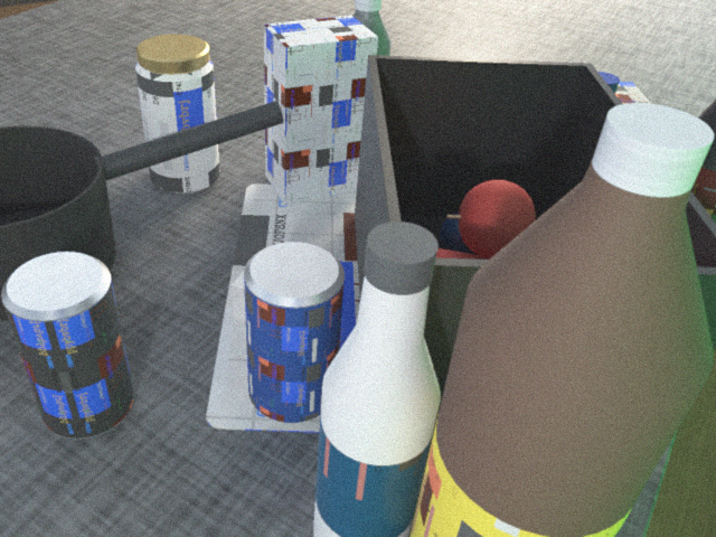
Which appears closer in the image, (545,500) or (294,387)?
(545,500)

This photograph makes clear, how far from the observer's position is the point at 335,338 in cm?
46.1

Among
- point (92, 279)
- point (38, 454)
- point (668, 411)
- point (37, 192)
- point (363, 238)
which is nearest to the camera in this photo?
point (668, 411)

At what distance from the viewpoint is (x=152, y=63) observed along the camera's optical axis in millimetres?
631

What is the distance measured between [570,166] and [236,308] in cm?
33.5

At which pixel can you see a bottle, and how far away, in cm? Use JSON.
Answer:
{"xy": [379, 395], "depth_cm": 31.8}

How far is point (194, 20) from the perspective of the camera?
113.5 cm

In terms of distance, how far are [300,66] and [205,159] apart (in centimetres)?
15.0

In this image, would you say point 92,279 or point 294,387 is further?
point 294,387

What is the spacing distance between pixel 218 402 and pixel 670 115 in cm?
38.1

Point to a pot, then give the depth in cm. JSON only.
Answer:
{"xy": [24, 190], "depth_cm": 65.8}

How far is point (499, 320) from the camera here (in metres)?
0.241

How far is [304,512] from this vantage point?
1.450 ft

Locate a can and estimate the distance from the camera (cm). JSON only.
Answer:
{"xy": [291, 328], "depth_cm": 43.1}

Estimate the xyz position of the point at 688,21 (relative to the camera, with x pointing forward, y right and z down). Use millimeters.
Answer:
(1273, 595, -446)

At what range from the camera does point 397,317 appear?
298 millimetres

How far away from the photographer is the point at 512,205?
51.0cm

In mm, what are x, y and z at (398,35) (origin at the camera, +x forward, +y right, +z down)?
(1136, 67, -387)

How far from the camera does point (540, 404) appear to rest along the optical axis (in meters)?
0.234

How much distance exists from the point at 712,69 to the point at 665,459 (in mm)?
811
